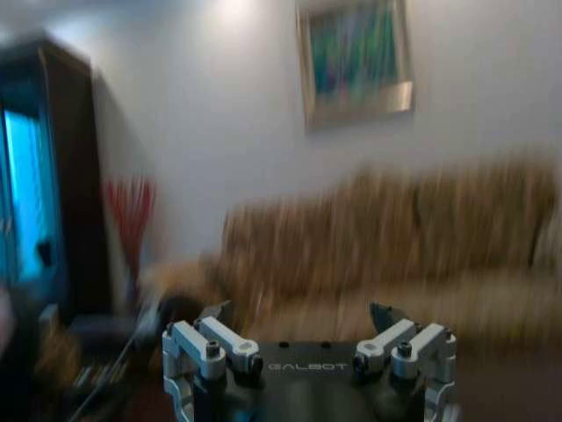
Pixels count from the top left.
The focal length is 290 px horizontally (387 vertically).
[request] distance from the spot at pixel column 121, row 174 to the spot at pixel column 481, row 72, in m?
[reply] 2.836
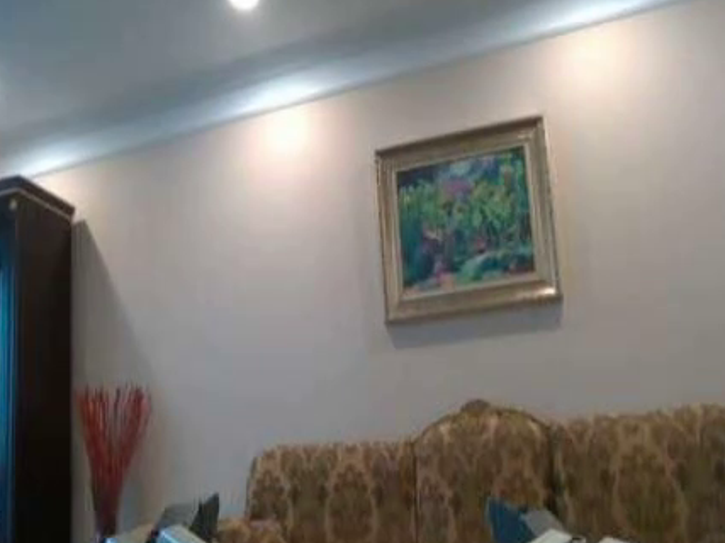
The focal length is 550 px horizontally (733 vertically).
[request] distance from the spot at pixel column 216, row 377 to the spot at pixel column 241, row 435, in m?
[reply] 0.269
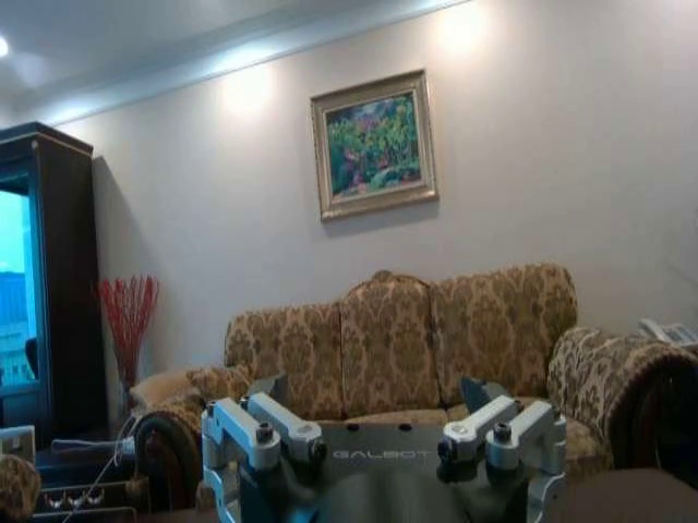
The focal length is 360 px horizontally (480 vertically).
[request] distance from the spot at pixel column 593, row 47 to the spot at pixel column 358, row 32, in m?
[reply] 1.490
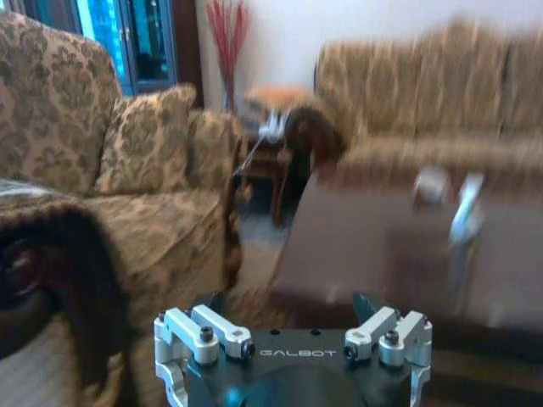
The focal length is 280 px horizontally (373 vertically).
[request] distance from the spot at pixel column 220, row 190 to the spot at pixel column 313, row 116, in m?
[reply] 0.709
